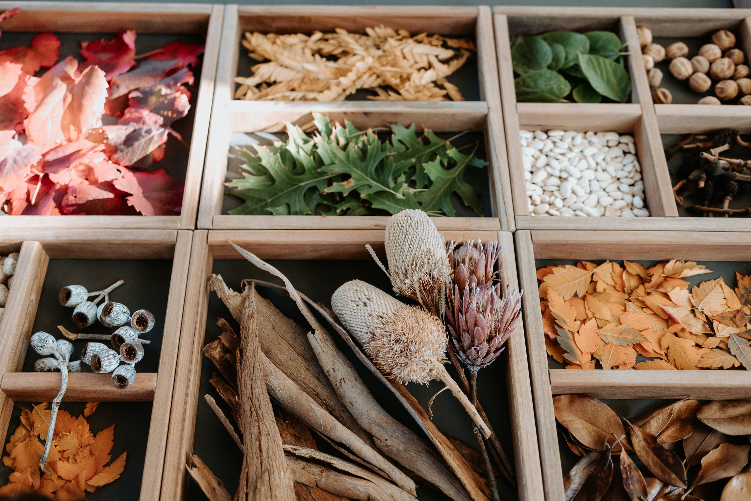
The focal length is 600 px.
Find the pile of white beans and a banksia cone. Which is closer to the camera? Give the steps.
Pile of white beans: pixel (582, 173), depth ≈ 65.2 cm
Banksia cone: pixel (416, 258), depth ≈ 51.2 cm
Compare the depths: 51.2 < 65.2
Closer to the camera: banksia cone
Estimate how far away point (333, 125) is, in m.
0.67
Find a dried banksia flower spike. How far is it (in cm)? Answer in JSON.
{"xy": [399, 339], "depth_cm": 48.6}
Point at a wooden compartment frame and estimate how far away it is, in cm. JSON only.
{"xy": [354, 110], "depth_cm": 65.1}
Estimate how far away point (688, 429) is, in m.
0.55
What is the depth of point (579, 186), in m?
0.64
